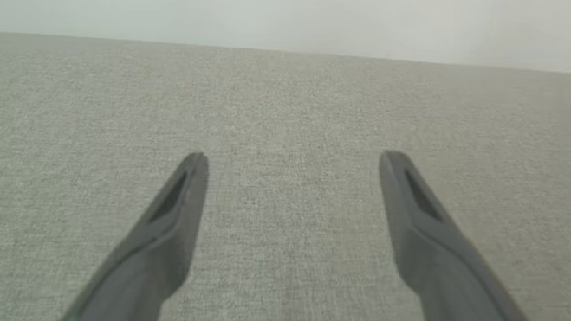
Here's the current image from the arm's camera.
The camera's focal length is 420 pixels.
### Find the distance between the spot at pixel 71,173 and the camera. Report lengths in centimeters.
Somewhere near 22.6cm.

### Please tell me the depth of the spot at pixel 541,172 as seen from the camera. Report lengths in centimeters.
It's 27.2cm away.

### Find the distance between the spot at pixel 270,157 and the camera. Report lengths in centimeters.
About 25.1cm from the camera.

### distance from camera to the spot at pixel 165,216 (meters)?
Its depth is about 0.087m.

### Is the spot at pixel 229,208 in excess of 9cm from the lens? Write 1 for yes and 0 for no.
1

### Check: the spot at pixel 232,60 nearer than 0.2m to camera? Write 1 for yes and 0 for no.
0

